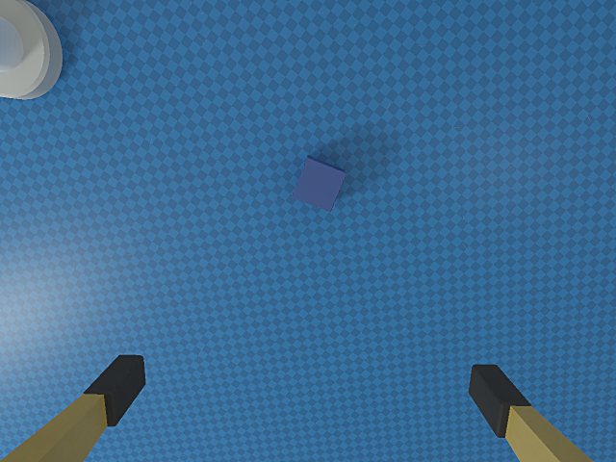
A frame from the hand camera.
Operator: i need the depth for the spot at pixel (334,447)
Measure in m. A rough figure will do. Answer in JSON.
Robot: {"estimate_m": 0.45}
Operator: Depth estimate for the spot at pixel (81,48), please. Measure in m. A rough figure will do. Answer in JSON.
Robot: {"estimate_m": 0.34}
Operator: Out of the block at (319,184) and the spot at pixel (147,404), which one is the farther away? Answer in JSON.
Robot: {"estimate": "spot at pixel (147,404)"}
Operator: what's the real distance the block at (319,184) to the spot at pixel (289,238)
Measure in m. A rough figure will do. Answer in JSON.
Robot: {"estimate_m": 0.08}
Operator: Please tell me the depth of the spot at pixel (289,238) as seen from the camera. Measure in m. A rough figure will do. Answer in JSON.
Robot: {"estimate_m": 0.38}
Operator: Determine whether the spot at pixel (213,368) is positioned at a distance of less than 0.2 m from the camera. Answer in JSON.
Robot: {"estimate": false}
